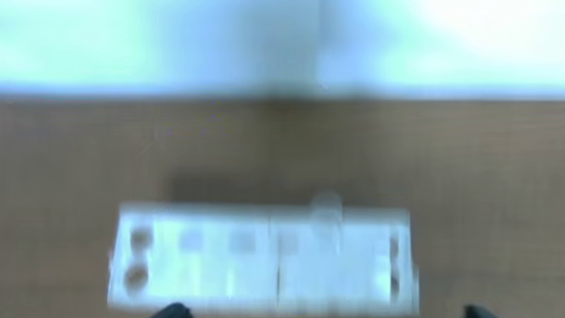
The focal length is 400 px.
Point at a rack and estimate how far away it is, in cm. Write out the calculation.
Pixel: (262, 257)
Opposite edges: (113, 250), (411, 255)
Size in the image = √((411 - 113)² + (255 - 250)²) = 298 px
Real size ≈ 17.7 cm
Depth = focal length × real size / size in the image = 400 × 17.7 / 298 = 23.8 cm
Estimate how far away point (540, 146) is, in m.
0.356
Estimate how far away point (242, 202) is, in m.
0.334
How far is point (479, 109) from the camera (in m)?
0.364
